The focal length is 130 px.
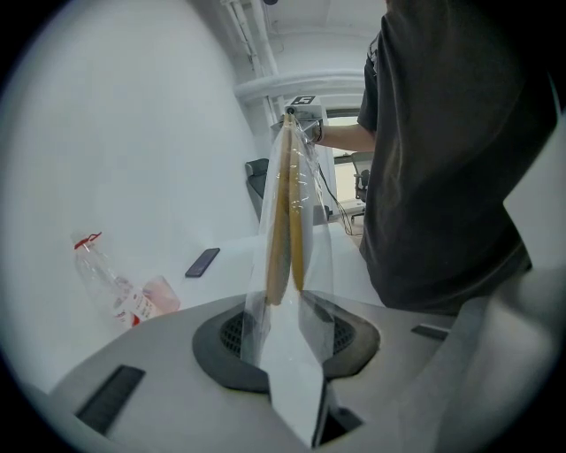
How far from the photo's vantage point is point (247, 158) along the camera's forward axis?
1.355m

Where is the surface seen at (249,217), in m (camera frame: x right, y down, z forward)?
(-0.313, -0.090, 1.197)

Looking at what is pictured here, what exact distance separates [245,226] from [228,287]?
75.1 cm

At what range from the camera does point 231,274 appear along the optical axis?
1.312ft

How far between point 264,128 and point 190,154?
1621 mm

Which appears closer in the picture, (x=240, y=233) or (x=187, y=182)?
(x=187, y=182)

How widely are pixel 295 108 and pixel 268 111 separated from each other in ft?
5.815

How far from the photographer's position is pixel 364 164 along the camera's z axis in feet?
5.756

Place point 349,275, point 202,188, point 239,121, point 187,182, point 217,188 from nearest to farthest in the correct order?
point 349,275 → point 187,182 → point 202,188 → point 217,188 → point 239,121

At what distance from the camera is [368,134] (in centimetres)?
31.0

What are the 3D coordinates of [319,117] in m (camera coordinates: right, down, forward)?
(0.080, -0.246, 0.245)

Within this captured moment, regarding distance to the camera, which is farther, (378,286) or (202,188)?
(202,188)

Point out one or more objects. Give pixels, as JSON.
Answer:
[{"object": "clear plastic bag", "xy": [310, 231]}]

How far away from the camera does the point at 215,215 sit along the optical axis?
0.674 m

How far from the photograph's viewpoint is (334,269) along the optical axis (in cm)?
33.5

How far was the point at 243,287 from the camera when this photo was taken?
0.345 meters

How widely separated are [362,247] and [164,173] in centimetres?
70.1

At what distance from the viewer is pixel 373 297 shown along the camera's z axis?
0.236 metres
